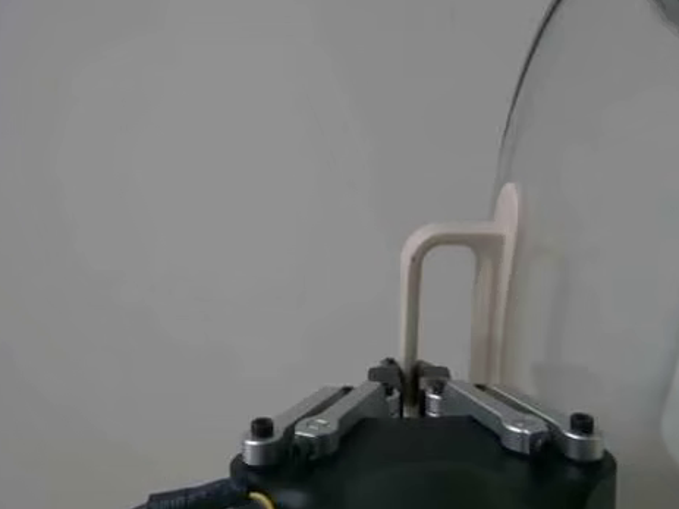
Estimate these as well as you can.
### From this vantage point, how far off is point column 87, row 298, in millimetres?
approximately 637 mm

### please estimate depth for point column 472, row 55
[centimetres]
approximately 49.3 cm

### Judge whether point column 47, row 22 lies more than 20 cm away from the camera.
yes

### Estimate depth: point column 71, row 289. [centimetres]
approximately 63.6 cm

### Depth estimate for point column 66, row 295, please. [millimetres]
approximately 639 mm

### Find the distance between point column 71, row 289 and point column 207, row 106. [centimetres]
approximately 29.7 cm

